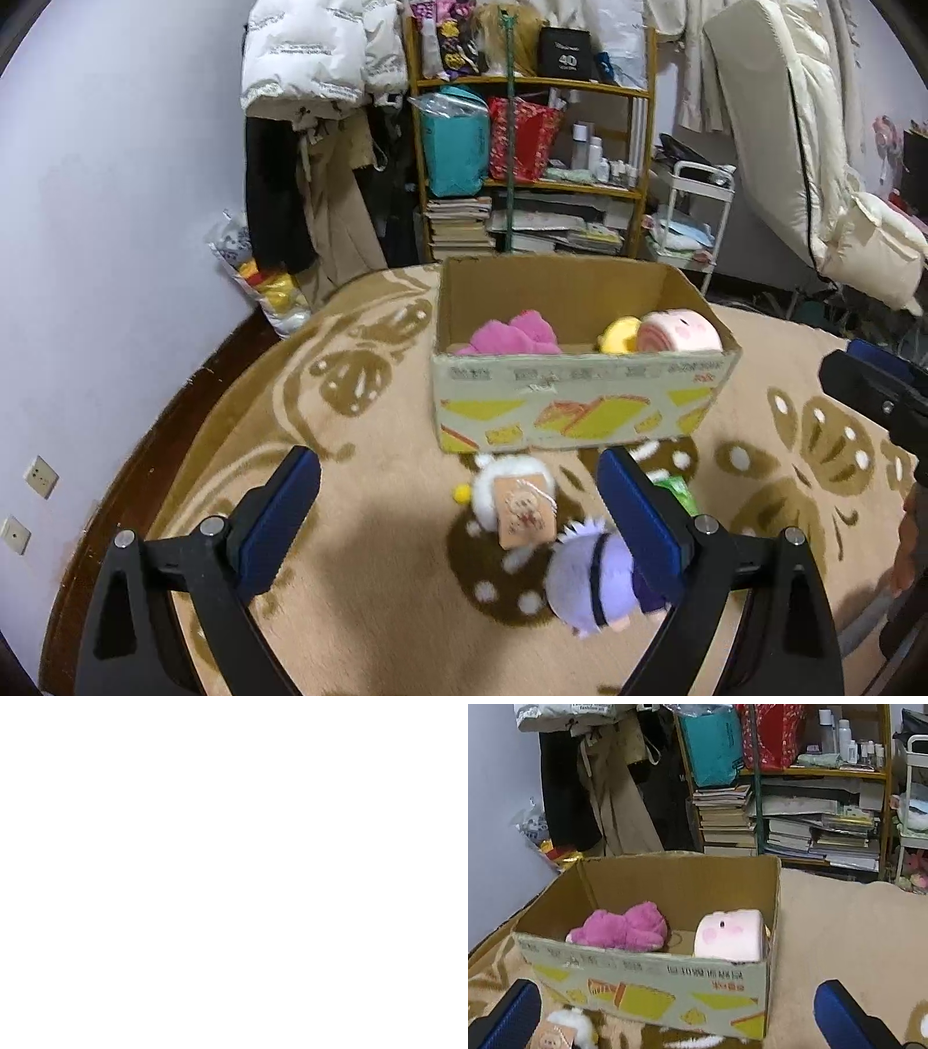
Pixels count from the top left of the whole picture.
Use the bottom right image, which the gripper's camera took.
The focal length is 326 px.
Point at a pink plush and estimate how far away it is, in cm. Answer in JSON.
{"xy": [626, 929], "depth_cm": 35.8}
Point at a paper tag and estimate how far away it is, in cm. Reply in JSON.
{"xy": [568, 1040], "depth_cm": 26.7}
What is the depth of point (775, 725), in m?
0.868
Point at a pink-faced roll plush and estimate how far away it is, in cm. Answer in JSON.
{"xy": [729, 934], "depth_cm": 24.3}
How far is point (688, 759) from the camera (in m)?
1.067
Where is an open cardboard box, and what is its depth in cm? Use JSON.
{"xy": [658, 992], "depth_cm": 26.3}
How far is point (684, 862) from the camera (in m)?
0.352
